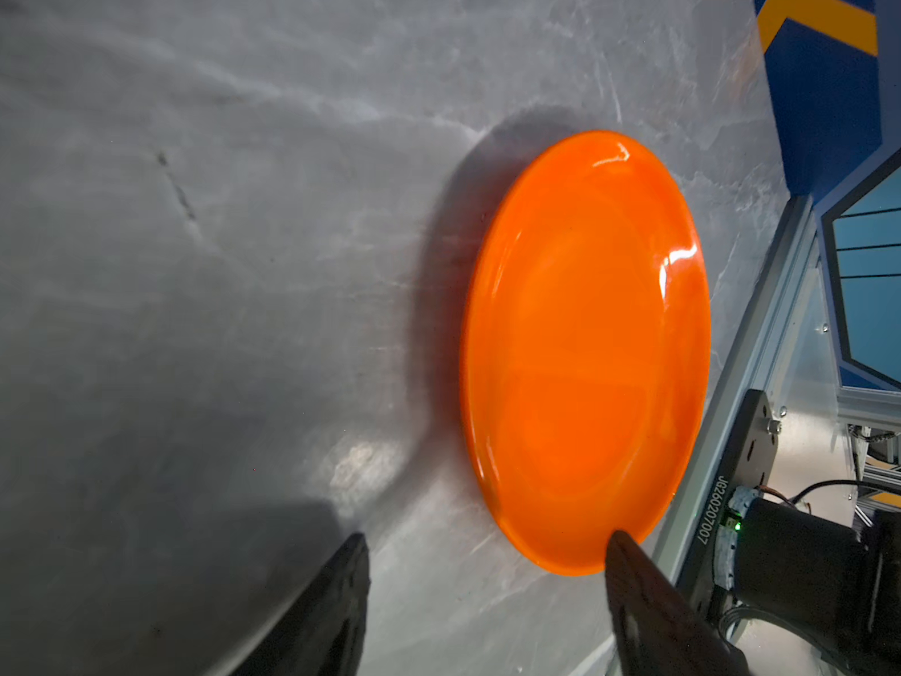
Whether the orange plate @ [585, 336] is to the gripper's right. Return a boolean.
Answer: True
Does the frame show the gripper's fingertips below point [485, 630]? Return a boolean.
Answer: False
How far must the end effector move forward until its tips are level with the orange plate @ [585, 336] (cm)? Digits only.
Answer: 7.6
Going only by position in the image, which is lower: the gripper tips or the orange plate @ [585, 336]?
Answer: The gripper tips
